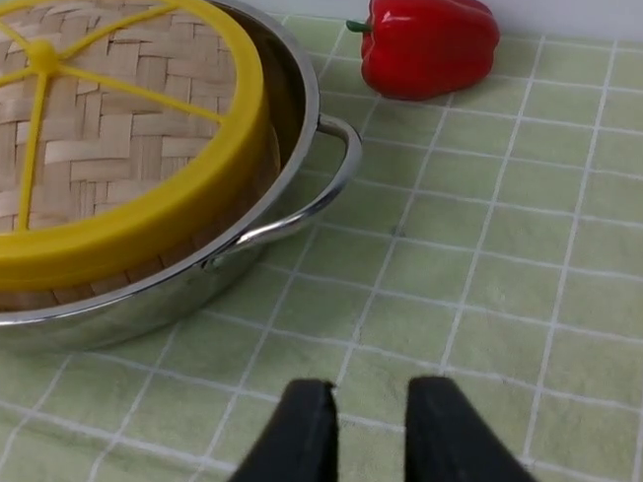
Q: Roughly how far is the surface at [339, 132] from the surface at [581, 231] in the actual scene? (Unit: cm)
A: Taking depth into account, the surface at [339, 132] and the surface at [581, 231] are 14.9 cm apart.
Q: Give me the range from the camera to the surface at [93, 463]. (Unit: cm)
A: The z-distance from the camera to the surface at [93, 463] is 43.9 cm.
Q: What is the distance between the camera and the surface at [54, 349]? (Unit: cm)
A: The surface at [54, 349] appears at a camera distance of 46.7 cm.
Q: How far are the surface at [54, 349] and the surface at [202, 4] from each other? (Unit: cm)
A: From the surface at [54, 349] to the surface at [202, 4] it is 21.9 cm.
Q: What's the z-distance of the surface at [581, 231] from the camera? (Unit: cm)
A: In this image, the depth of the surface at [581, 231] is roughly 49.6 cm.
